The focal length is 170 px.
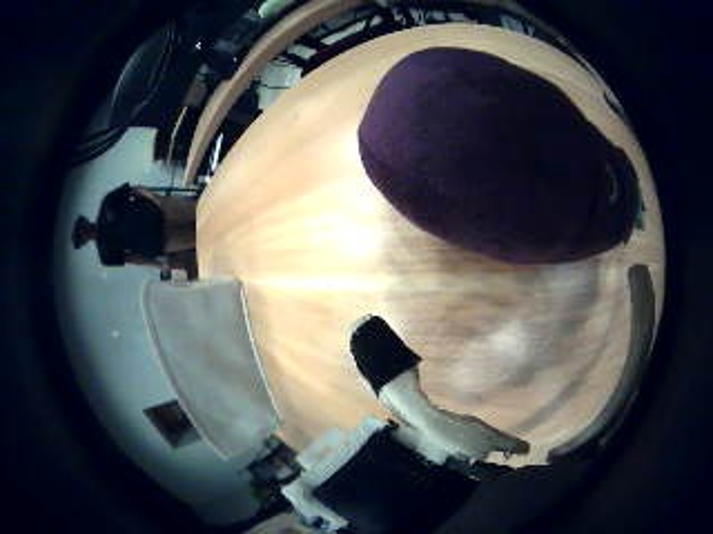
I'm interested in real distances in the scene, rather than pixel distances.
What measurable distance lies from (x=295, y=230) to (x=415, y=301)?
0.414 ft

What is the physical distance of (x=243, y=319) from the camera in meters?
0.233

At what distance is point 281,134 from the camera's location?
0.166 meters

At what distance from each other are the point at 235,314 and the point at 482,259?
0.305 m

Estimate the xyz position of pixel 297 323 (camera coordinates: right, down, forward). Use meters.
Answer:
(-0.062, 0.066, 0.172)

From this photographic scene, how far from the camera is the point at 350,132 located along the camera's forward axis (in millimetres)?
117

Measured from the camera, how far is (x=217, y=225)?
1.011 ft

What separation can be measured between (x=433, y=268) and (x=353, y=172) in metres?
0.091

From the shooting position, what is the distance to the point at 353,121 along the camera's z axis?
0.376 feet

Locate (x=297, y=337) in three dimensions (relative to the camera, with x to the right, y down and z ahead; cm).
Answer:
(-6.4, 8.4, 17.4)

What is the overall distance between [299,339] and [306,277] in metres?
0.076

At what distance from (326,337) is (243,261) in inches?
7.12

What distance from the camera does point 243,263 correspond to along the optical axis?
9.15 inches

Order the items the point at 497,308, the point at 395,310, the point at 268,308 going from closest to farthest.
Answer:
the point at 497,308, the point at 395,310, the point at 268,308

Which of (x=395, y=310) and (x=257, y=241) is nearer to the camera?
(x=395, y=310)

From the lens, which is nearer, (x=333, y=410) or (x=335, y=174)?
(x=335, y=174)

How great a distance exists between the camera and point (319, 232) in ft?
0.466

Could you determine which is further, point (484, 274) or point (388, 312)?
point (388, 312)

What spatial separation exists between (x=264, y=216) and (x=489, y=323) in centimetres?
24.1

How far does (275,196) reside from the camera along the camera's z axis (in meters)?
0.175

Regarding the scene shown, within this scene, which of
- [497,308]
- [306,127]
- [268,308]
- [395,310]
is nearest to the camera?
[497,308]

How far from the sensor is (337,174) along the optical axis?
0.418 ft

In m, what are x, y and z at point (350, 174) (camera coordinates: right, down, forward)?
(-0.003, -0.068, 0.121)
